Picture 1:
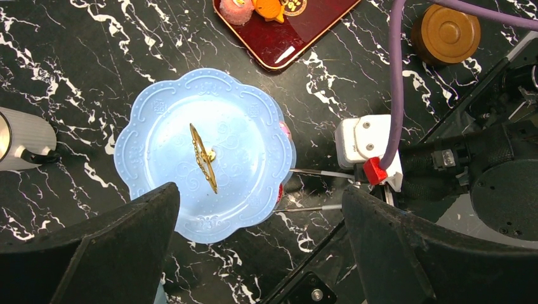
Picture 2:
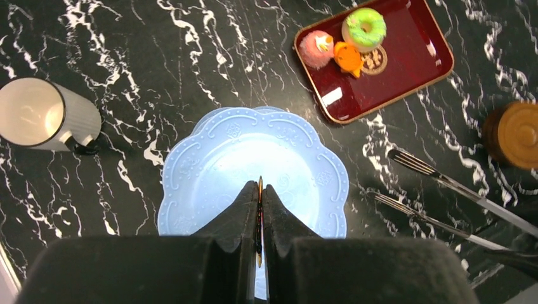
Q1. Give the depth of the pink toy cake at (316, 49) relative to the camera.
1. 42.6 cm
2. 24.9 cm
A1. 1

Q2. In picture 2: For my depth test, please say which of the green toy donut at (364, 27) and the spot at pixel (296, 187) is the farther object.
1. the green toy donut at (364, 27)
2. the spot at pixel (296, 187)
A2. 1

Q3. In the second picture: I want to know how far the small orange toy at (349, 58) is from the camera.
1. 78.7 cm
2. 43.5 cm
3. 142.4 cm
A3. 2

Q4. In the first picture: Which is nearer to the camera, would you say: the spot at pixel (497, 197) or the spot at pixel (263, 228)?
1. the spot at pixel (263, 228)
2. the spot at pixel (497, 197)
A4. 2

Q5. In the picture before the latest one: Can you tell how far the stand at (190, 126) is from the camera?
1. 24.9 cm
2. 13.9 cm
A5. 1

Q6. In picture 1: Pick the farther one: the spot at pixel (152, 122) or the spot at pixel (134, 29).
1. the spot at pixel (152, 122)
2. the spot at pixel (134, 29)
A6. 2

